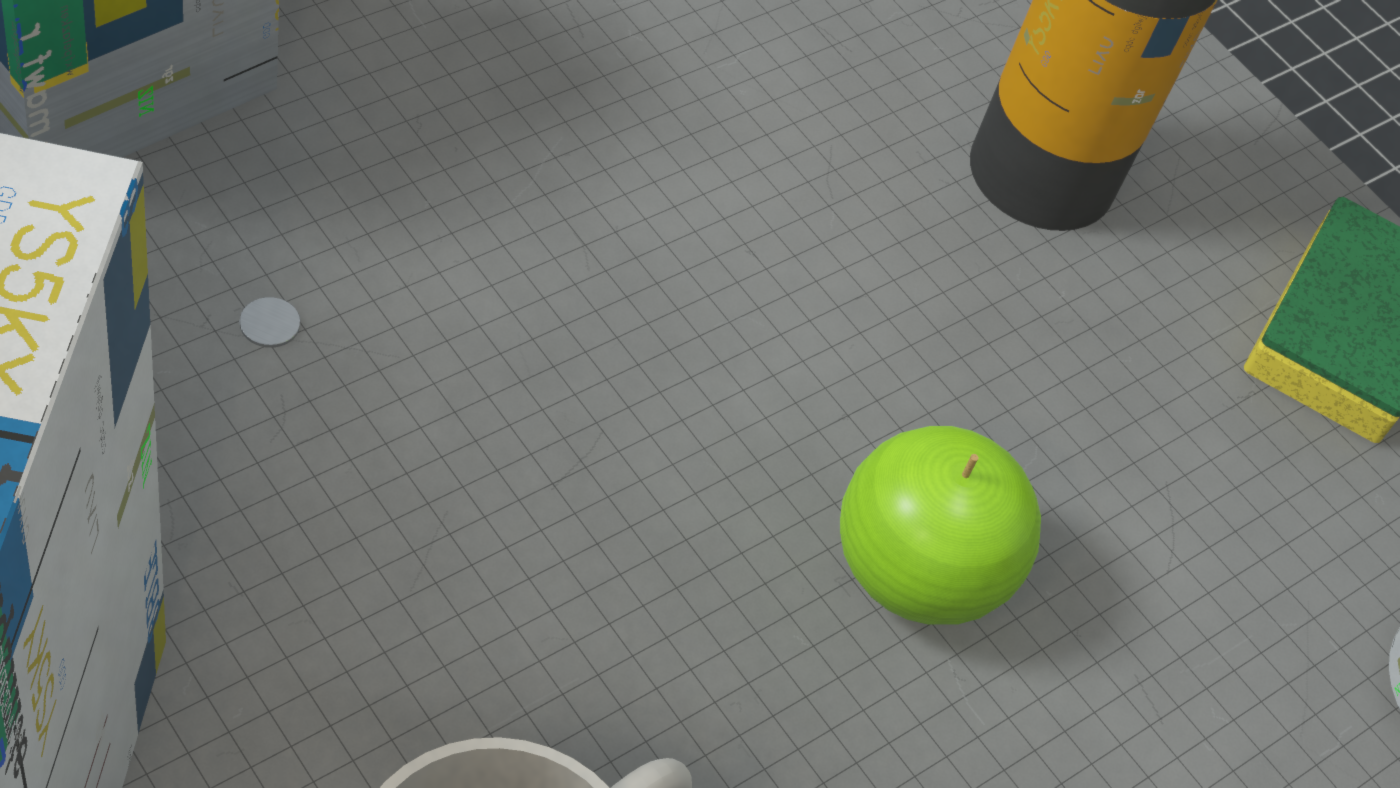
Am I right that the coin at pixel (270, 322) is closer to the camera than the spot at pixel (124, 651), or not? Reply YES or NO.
NO

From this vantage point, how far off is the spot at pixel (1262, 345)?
About 78.2 centimetres.

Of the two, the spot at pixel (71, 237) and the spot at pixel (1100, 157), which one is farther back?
The spot at pixel (1100, 157), it's more distant.

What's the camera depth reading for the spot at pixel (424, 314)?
Approximately 74.3 centimetres.

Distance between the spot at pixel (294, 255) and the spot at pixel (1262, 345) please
Around 35.5 centimetres.

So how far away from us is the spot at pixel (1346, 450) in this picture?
78.3 centimetres from the camera.

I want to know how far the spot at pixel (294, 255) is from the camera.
Roughly 74.7 centimetres from the viewpoint.

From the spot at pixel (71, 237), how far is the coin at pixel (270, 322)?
Best guess: 27.0 centimetres.

